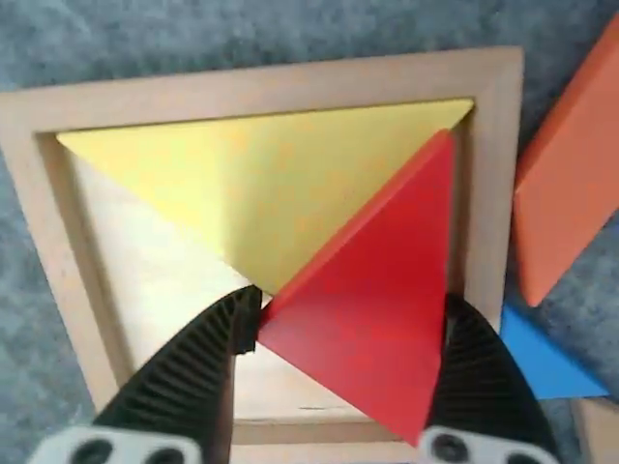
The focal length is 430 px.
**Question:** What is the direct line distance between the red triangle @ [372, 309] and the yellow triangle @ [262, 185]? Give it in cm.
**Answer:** roughly 4.3 cm

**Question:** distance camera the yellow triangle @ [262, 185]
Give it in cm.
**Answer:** roughly 11.3 cm

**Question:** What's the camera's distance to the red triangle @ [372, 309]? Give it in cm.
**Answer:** roughly 11.2 cm

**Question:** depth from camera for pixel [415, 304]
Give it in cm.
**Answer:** roughly 11.2 cm

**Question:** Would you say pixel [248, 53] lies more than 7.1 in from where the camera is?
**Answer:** no

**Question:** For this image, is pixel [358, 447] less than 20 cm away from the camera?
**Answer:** yes

